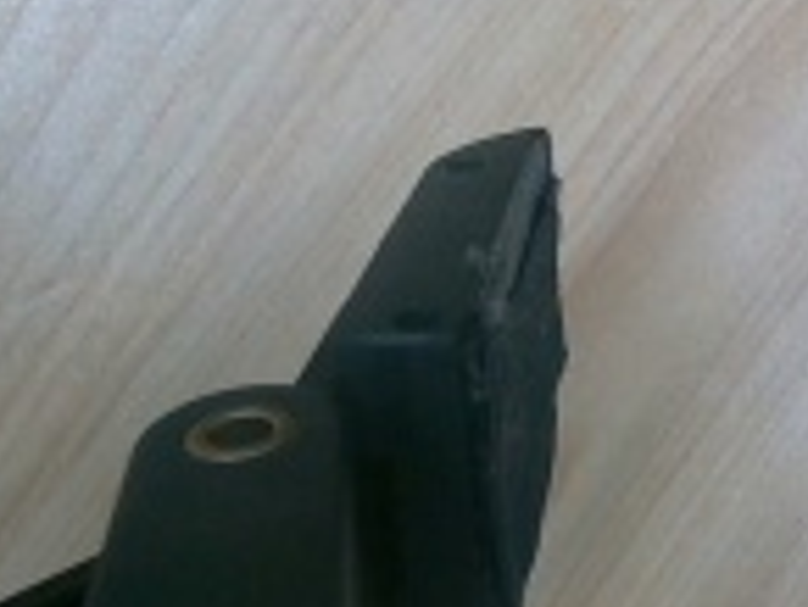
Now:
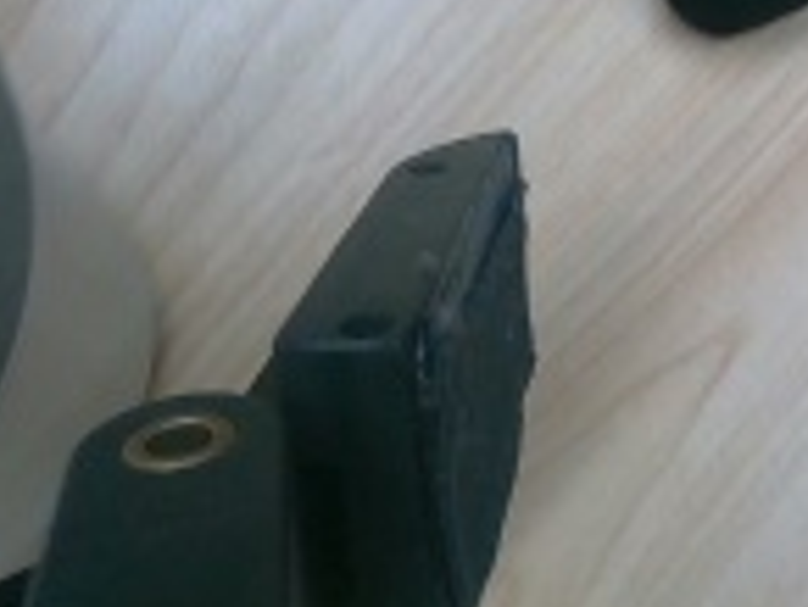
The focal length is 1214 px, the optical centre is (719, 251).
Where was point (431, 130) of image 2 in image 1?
[175, 238]
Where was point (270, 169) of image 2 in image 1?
out of view
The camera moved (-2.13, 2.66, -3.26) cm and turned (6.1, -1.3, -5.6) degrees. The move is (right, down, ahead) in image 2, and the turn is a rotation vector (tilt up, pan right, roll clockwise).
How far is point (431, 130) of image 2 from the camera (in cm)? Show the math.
In image 1: (175, 238)
Lens distortion: small
With the camera's turn undone = (175, 238) rotated by (-6.1, 1.3, 5.6) degrees = (204, 315)
Disparity in x = 204 − 431 = -227 px
Pixels from centre = 204 − 719 = -515 px
Depth = (focal length × move right − pixels from centre × move ahead) / disparity = (1214 × (-2.13) − (-515) × (-3.26)) / (-227) = (-2585.82 − 1678.9) / (-227) = -4264.72 / (-227) = 18.8 cm
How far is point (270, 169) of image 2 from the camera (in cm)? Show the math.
In image 1: out of view, so can't triangulate
Depth ≈ 18.1 cm
